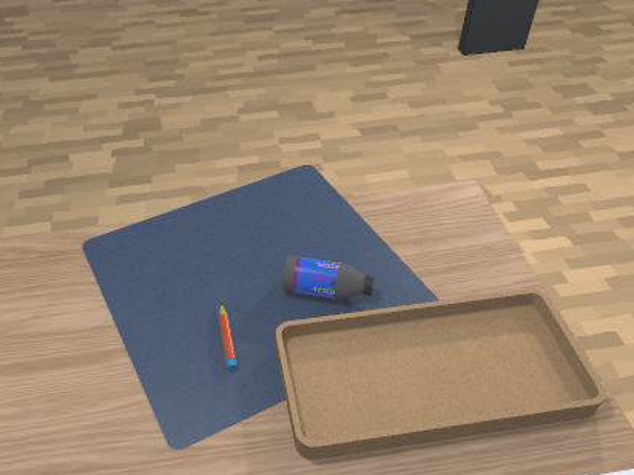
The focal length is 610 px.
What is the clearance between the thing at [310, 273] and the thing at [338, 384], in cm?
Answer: 3.5cm.
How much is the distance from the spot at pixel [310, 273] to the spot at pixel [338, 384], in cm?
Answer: 16.9cm.
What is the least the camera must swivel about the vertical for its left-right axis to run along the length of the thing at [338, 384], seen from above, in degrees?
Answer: 12 degrees.
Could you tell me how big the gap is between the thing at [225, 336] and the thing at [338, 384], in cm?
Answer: 5.7cm.
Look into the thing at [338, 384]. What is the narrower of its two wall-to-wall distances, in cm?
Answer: 17.2cm.
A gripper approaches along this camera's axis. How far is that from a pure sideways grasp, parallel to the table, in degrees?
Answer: 44 degrees.
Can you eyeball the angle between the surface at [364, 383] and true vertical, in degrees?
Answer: 90 degrees.
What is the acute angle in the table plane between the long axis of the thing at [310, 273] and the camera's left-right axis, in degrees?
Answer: 10 degrees.
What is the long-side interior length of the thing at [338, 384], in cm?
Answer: 37.4cm.
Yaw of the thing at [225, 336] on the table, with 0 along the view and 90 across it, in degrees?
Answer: 16 degrees.
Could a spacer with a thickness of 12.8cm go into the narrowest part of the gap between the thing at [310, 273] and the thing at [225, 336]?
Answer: No.
